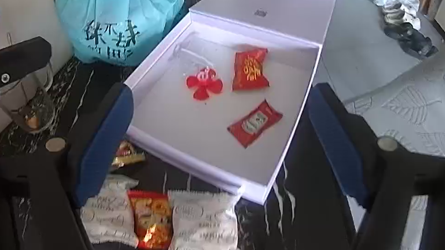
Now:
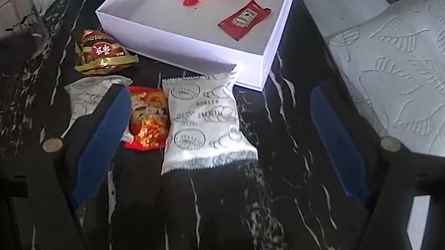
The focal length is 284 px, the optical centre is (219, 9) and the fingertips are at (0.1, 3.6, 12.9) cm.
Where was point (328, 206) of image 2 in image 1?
out of view
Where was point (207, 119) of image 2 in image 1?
[208, 239]
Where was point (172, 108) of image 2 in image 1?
[175, 224]
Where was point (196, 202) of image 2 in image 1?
out of view
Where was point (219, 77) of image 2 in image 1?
[223, 198]
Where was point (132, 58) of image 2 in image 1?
[139, 156]
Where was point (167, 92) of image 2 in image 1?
[172, 204]
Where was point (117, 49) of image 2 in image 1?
[124, 147]
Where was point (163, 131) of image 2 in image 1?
[166, 238]
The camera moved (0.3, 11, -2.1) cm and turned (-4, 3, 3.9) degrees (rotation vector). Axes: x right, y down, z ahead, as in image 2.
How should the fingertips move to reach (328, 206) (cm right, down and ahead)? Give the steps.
In image 1: out of view, so can't triangulate
Depth by eye ≈ 20.3 cm
Right of the camera ≈ 10.1 cm
Down from the camera ≈ 18.3 cm
From the fingertips = (right, down, depth) − fingertips = (10.1, 18.3, 20.3) − (0.1, 3.6, 12.9) = (10.0, 14.7, 7.4) cm
If I closed now, would that point be between the fingertips? no
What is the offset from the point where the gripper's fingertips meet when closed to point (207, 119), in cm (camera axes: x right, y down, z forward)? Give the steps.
In image 1: (208, 239)
Lens distortion: too large to triangulate
Depth by eye ≈ 24.3 cm
Right of the camera ≈ -1.1 cm
Down from the camera ≈ 9.9 cm
From the fingertips = (right, down, depth) − fingertips = (-1.1, 9.9, 24.3) − (0.1, 3.6, 12.9) = (-1.2, 6.3, 11.4) cm
If I closed now, would that point be between the fingertips? no
